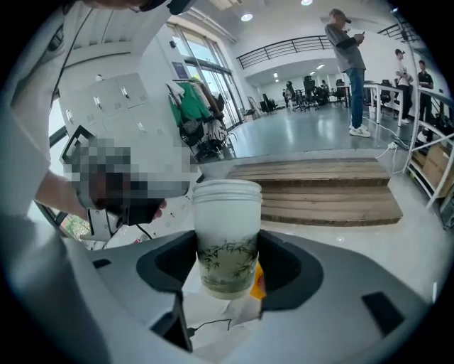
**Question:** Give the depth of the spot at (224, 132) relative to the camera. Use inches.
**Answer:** About 79.1 in.

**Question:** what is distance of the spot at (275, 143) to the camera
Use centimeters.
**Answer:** About 138.7 cm.

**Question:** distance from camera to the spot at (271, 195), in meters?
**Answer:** About 0.960 m.

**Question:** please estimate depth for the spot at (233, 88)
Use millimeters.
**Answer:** About 3696 mm.

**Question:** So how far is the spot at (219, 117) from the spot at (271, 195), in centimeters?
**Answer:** About 179.8 cm.

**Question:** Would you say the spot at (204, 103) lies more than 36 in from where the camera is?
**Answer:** Yes.

